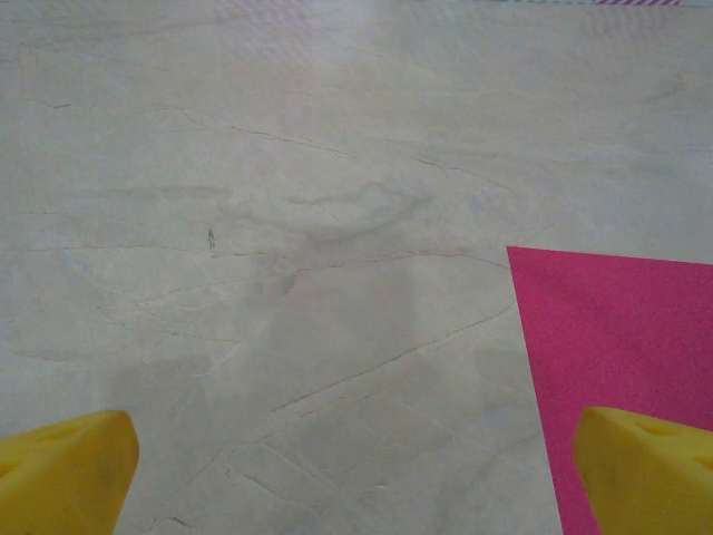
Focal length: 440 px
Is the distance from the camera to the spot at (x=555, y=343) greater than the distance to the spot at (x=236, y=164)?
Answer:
no
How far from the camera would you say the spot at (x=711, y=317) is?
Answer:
about 184 mm
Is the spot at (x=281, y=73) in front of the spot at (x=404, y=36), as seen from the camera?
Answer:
yes
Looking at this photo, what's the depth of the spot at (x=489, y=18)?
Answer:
about 358 mm
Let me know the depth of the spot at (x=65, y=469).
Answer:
about 72 mm
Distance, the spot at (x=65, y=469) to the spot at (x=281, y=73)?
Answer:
about 266 mm
